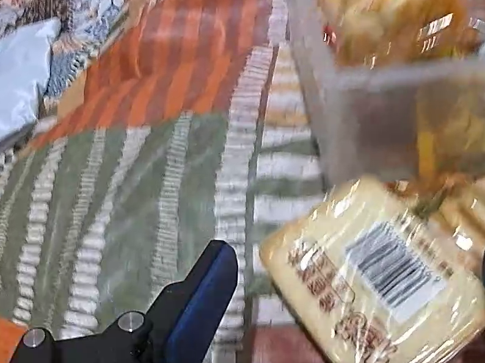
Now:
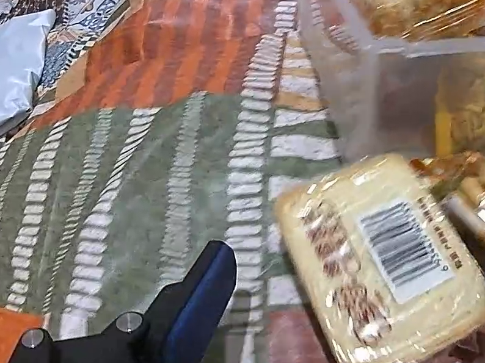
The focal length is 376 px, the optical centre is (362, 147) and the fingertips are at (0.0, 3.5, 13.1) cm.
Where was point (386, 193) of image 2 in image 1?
[366, 216]
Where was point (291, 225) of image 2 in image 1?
[278, 266]
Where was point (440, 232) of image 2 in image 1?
[426, 243]
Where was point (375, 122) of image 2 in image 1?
[357, 142]
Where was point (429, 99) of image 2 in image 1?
[411, 117]
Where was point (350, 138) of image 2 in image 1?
[333, 157]
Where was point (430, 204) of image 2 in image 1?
[411, 219]
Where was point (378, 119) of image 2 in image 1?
[360, 139]
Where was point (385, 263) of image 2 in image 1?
[378, 287]
